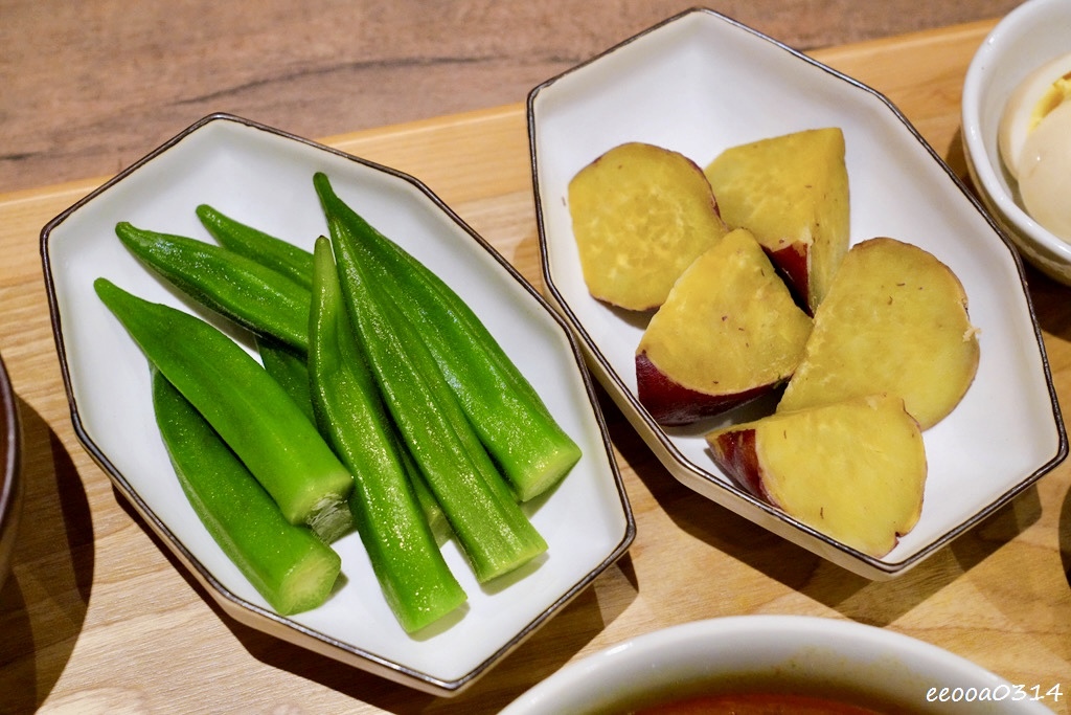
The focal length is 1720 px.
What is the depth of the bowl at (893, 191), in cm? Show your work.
Edges: (613, 46), (972, 528)
Physical size: about 15.8 cm
Size in pixels = sqrt((972 - 613)^2 + (528 - 46)^2) = 601 px
Distance from the camera = focal length * physical size / size in pixels = 1720 * 15.8 / 601 = 45.2 cm
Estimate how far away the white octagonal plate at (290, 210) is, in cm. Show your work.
Edges: (137, 161), (543, 627)
Physical size: about 15.5 cm
Size in pixels = sqrt((543 - 137)^2 + (627 - 161)^2) = 618 px
Distance from the camera = focal length * physical size / size in pixels = 1720 * 15.5 / 618 = 43.1 cm
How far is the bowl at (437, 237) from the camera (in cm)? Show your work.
Edges: (134, 164), (534, 633)
Physical size: about 15.5 cm
Size in pixels = sqrt((534 - 134)^2 + (633 - 164)^2) = 616 px
Distance from the camera = focal length * physical size / size in pixels = 1720 * 15.5 / 616 = 43.3 cm
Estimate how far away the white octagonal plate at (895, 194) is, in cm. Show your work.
Edges: (609, 50), (967, 530)
Physical size: about 15.7 cm
Size in pixels = sqrt((967 - 609)^2 + (530 - 50)^2) = 599 px
Distance from the camera = focal length * physical size / size in pixels = 1720 * 15.7 / 599 = 45.1 cm
